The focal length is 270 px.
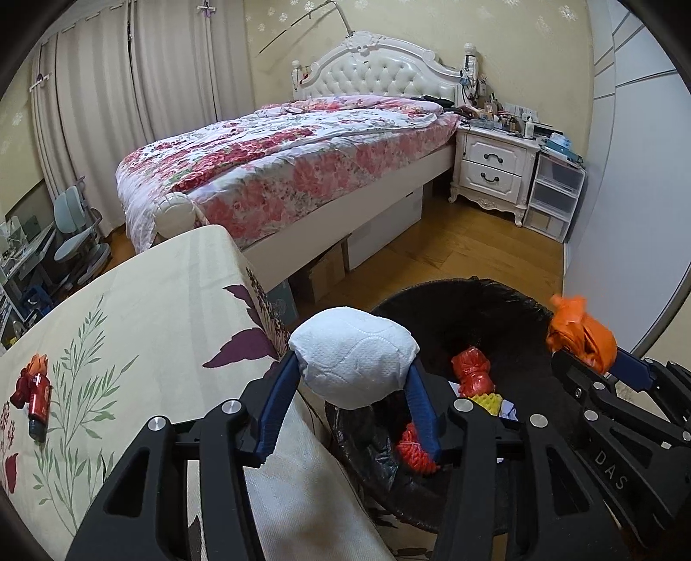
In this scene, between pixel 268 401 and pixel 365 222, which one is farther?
pixel 365 222

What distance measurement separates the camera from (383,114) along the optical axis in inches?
44.97

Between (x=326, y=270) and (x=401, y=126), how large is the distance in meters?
0.721

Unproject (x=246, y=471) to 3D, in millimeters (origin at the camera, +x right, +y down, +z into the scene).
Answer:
(-54, 98, 111)

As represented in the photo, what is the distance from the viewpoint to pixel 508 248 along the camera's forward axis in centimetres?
129.1

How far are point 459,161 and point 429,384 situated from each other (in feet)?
5.838

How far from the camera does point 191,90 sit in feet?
5.966

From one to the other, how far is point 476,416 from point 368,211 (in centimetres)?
103.6

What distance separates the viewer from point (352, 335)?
108 millimetres

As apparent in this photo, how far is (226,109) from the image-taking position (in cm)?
227.5

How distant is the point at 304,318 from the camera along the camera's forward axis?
3.390ft

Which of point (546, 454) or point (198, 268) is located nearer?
point (546, 454)

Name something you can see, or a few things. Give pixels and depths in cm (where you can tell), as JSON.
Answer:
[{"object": "black-lined trash bin", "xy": [475, 289], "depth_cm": 29.9}, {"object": "red bag", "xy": [473, 371], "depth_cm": 30.5}, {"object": "orange bag", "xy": [581, 341]}, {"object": "floral cloth", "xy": [164, 302], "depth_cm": 20.8}, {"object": "bed", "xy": [281, 164], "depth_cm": 63.0}, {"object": "white nightstand", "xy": [492, 168], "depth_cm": 134.8}]

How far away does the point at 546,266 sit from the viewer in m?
1.168

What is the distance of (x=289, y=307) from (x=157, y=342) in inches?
31.05

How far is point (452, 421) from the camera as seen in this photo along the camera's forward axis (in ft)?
0.230

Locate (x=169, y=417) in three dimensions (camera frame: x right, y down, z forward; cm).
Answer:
(-11.5, 8.2, 12.9)

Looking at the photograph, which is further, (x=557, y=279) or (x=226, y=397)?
(x=557, y=279)
